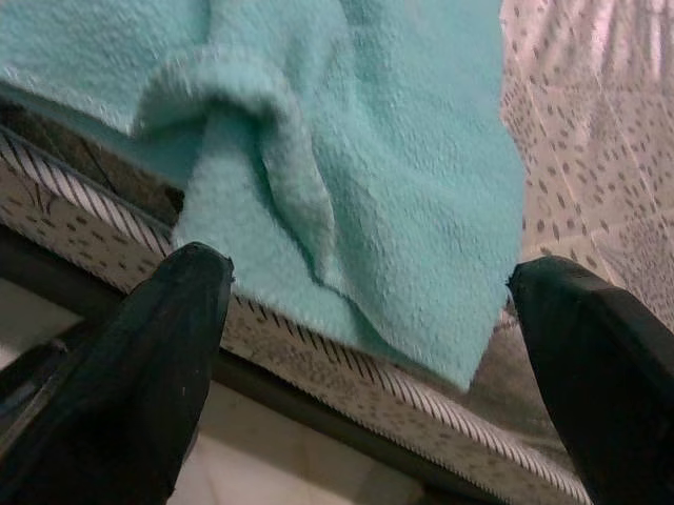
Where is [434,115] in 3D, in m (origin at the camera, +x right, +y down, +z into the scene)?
(0.036, -0.051, 0.160)

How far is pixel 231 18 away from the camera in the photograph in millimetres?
107

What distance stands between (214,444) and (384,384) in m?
0.353

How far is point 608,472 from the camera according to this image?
6.9cm

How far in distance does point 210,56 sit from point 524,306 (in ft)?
0.305

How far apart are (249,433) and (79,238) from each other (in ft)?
1.261

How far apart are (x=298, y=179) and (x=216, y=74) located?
0.032 m

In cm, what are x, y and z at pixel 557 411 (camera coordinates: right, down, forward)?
(4.3, 3.2, 8.3)

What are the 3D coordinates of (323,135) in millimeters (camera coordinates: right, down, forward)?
(-4, -32, 120)

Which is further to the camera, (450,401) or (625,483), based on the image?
(450,401)

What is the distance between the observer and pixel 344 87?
0.133 metres

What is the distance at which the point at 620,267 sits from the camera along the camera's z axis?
0.232 metres

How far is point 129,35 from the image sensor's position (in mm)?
106

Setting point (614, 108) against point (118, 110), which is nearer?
point (118, 110)

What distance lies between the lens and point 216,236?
108 mm

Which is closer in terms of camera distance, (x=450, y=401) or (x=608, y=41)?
(x=450, y=401)

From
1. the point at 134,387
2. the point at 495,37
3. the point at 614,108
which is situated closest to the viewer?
the point at 134,387

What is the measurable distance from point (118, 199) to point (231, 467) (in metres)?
0.437

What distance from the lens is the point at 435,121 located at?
0.159 m

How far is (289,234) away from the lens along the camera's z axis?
4.64 inches

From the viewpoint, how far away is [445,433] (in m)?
0.259

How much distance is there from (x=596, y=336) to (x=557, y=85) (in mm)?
234

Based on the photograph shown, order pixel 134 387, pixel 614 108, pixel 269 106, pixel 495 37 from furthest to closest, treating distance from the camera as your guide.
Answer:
1. pixel 614 108
2. pixel 495 37
3. pixel 269 106
4. pixel 134 387
